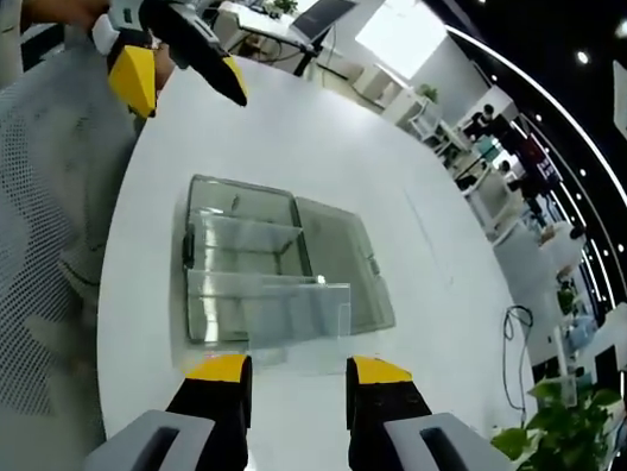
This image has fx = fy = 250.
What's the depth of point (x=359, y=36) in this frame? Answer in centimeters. 365
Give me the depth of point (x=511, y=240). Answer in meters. 1.42
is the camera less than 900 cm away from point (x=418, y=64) Yep
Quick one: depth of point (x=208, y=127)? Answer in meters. 0.35
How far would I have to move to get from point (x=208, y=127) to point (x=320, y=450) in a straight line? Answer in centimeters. 45
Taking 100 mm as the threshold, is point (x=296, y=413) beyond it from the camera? Yep
